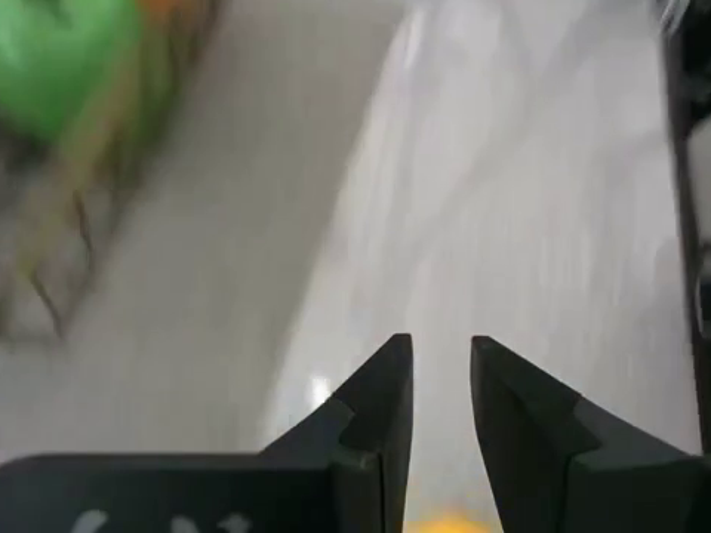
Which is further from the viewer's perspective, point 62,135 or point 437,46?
point 437,46

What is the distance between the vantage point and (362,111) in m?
0.326

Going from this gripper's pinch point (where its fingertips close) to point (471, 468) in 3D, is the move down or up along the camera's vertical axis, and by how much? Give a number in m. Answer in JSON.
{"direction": "down", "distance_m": 0.090}

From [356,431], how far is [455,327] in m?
0.229

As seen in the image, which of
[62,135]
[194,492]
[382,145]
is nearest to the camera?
[194,492]

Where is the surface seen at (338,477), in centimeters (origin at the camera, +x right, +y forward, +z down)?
(-0.1, 3.5, 1.5)

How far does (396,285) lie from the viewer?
0.285 m

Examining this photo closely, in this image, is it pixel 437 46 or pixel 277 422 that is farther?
pixel 437 46

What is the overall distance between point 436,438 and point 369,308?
0.264ft

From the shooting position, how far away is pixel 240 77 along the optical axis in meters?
0.311

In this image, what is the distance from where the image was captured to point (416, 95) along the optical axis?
343 mm

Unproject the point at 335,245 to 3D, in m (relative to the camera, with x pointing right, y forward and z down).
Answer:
(-0.011, 0.285, -0.013)

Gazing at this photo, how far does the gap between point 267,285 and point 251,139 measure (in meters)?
0.093

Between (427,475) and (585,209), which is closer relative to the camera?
(427,475)

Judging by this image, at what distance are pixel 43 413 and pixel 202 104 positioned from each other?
185 millimetres

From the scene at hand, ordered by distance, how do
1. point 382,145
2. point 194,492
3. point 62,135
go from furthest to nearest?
1. point 382,145
2. point 62,135
3. point 194,492

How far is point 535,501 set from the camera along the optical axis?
0.065 m

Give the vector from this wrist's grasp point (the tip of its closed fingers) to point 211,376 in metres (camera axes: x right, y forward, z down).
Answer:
(-0.091, 0.135, 0.034)

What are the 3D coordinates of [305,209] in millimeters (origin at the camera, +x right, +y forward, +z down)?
(-29, 289, -34)

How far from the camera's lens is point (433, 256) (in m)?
0.298

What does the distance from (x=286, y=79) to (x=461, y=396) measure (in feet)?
0.749

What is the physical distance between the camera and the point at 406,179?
1.031ft

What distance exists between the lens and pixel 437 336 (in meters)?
0.279

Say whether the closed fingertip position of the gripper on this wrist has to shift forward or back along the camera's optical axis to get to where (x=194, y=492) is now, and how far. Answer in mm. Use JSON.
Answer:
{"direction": "back", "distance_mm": 72}

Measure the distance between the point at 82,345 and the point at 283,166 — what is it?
0.142 m

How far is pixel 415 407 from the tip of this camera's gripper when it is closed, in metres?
0.163

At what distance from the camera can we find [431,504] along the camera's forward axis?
0.799 ft
